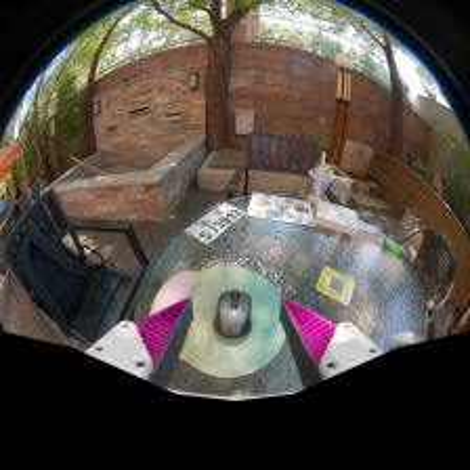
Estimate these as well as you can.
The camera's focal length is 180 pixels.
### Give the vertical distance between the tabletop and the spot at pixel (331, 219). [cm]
2.9

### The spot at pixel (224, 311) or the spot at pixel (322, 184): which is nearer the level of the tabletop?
spot at pixel (224, 311)

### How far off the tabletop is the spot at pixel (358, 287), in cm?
0.0

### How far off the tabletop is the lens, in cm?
30.9

